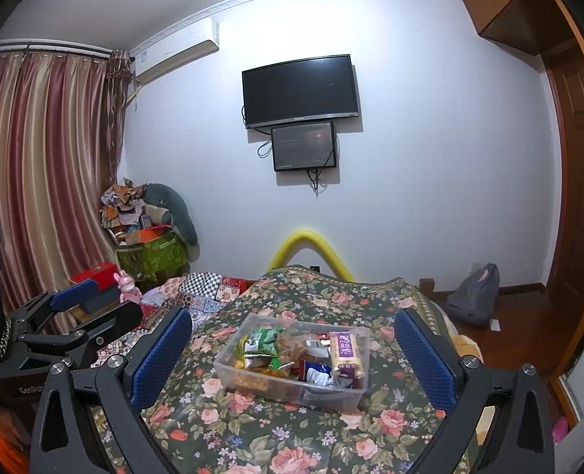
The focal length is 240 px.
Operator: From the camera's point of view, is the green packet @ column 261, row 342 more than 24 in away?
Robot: no
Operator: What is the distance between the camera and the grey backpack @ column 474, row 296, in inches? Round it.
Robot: around 44 in
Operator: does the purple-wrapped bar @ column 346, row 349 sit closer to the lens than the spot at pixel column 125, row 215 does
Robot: yes
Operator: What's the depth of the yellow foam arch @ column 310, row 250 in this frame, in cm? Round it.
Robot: around 164 cm
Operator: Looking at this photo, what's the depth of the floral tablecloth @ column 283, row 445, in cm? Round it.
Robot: around 26 cm
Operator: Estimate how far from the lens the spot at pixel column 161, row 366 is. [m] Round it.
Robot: around 0.07 m
